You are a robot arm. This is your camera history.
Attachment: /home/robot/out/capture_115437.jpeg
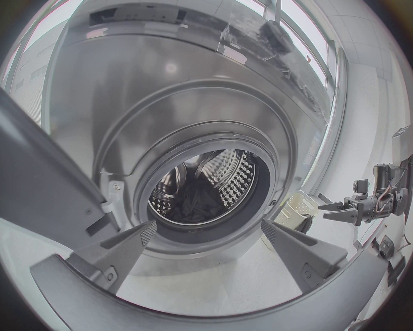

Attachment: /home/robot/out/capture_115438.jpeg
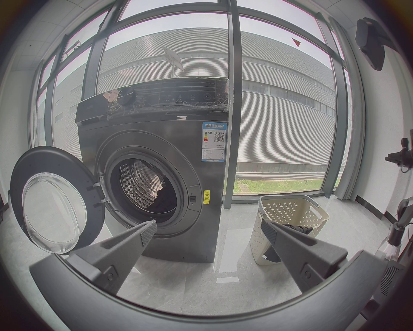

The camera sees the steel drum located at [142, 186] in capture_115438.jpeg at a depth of 60.1 cm.
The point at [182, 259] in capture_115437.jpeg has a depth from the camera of 29.2 cm.
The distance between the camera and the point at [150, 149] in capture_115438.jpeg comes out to 32.2 cm.
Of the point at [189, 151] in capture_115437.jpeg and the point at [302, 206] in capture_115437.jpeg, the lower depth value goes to the point at [189, 151] in capture_115437.jpeg.
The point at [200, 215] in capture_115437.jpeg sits 39.0 cm from the camera.
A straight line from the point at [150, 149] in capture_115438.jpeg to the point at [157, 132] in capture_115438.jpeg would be 6.4 cm long.
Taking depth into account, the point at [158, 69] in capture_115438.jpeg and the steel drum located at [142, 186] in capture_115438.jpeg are 99.3 cm apart.
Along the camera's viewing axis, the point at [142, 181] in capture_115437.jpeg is 14.8 cm out.
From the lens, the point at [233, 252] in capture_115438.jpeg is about 58.9 cm away.
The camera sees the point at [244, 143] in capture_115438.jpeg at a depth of 96.2 cm.
